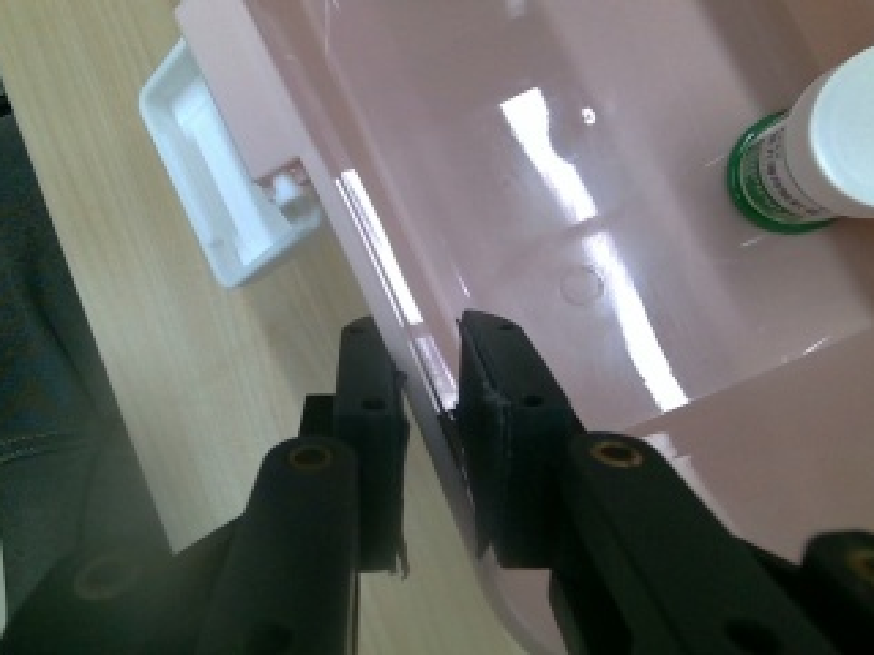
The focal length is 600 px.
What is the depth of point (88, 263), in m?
0.235
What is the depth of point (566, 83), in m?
0.203
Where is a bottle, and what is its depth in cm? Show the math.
Location: (845, 156)
Endpoints: (833, 70), (858, 217)
Size in pixels = √((858 − 833)² + (217 − 70)²) = 149 px
Actual size ≈ 3.6 cm
Distance = focal length × actual size ÷ size in pixels = 600 × 3.6 ÷ 149 = 14.5 cm
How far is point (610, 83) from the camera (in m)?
0.201
